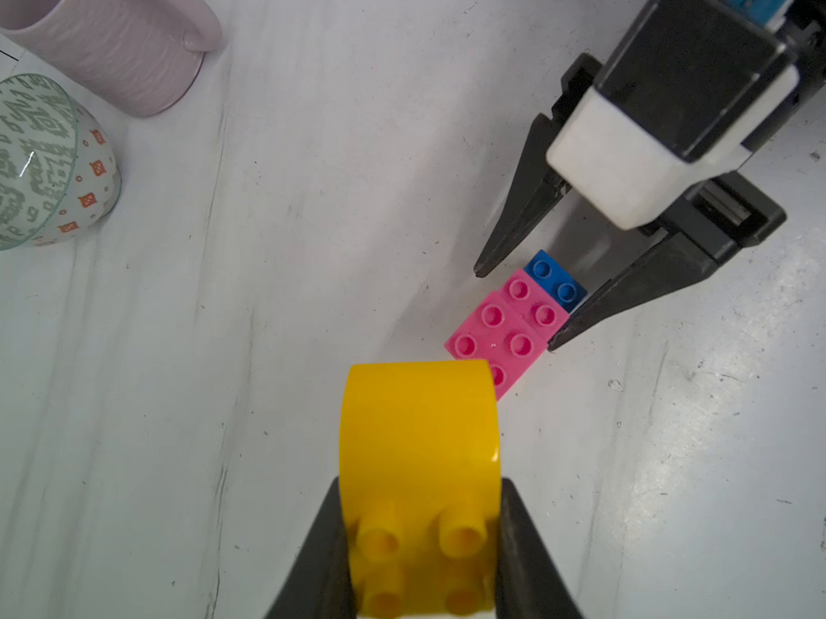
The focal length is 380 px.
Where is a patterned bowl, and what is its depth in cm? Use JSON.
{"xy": [32, 177], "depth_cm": 28.6}
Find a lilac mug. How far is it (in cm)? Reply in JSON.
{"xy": [84, 1], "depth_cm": 22.8}
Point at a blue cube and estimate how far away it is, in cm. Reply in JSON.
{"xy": [551, 276], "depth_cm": 19.6}
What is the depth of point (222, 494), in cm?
25.3
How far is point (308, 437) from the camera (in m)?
0.245
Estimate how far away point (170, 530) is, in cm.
25.7
